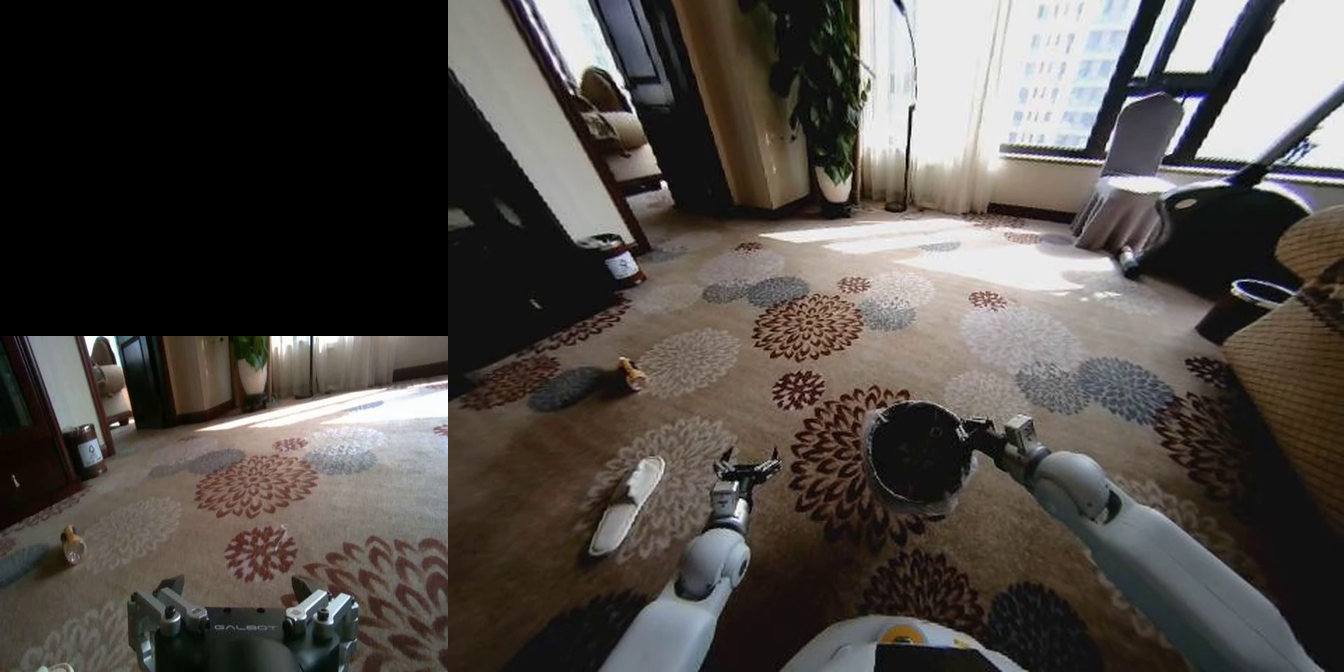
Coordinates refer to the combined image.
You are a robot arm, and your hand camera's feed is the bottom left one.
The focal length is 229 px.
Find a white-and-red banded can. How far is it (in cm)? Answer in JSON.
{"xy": [89, 451], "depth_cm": 157.3}
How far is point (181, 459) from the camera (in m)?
1.583
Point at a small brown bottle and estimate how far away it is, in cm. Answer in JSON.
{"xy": [72, 544], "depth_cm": 77.9}
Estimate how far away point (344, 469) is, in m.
0.973
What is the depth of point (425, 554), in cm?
53.9
